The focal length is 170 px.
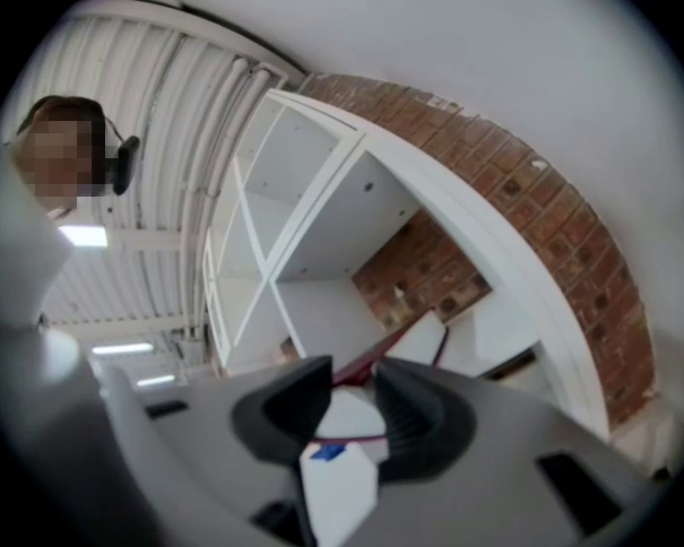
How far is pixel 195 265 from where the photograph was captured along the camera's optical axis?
1540 millimetres

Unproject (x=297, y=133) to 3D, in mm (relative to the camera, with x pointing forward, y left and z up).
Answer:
(359, 115, 353)

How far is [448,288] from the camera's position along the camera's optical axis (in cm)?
35.9

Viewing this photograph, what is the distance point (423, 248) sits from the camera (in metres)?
0.397

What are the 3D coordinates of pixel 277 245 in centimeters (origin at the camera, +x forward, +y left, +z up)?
(26.8, 10.5, 4.5)

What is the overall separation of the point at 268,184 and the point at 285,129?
0.518 feet

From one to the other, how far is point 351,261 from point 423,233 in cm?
20.1

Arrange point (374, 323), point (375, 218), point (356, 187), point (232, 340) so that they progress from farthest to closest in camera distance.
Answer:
point (232, 340) → point (374, 323) → point (375, 218) → point (356, 187)

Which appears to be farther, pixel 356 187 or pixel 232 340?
pixel 232 340

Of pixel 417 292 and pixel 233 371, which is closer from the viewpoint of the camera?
pixel 417 292

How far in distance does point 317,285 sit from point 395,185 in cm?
23.3

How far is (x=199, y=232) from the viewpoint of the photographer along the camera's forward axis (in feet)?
4.298

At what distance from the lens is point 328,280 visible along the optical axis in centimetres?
38.2

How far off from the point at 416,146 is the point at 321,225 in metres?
0.404

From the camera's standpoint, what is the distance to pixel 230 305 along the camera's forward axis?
1.928 feet

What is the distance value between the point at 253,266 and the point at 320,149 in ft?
1.742

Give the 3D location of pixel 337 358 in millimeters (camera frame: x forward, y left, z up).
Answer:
(257, 8, -138)

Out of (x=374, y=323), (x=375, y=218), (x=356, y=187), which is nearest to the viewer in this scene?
(x=356, y=187)

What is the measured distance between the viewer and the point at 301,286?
31.8cm

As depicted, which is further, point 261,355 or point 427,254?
point 261,355

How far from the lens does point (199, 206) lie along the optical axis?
1133 millimetres

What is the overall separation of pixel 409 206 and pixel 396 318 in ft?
0.966

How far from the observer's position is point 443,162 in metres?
0.346
